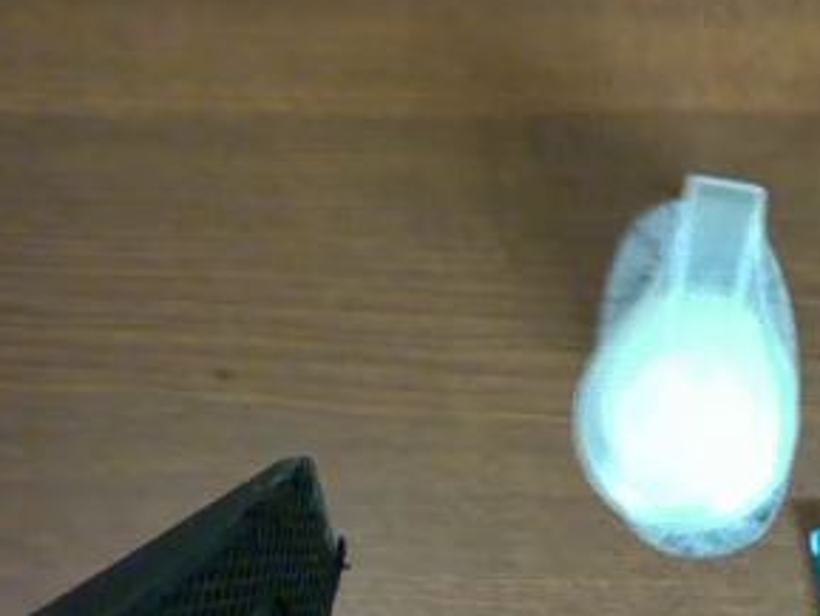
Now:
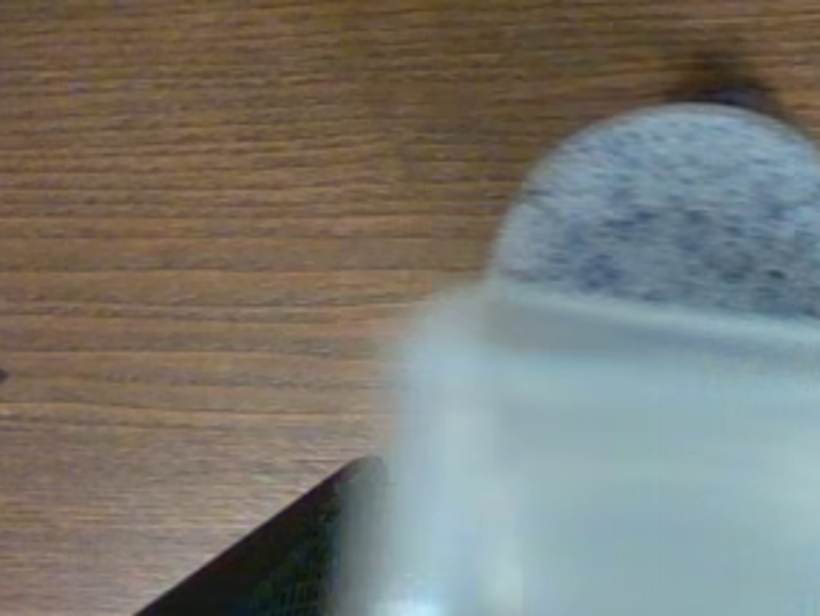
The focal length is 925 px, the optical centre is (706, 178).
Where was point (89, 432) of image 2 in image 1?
[276, 417]
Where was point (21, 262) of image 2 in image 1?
[252, 301]
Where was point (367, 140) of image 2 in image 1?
[489, 237]
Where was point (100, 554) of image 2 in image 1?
hidden
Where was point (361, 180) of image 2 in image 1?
[482, 261]
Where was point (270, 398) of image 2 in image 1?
[404, 398]
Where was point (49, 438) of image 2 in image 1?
[248, 419]
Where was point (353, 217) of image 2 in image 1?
[474, 284]
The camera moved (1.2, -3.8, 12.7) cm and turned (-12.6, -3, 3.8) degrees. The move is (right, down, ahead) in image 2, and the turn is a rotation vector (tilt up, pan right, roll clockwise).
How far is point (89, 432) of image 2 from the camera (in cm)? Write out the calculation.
In image 1: (276, 417)
Lens distortion: too large to triangulate
Depth ≈ 20.5 cm
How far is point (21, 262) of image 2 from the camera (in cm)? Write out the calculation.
In image 1: (252, 301)
Lens distortion: too large to triangulate
Depth ≈ 20.2 cm
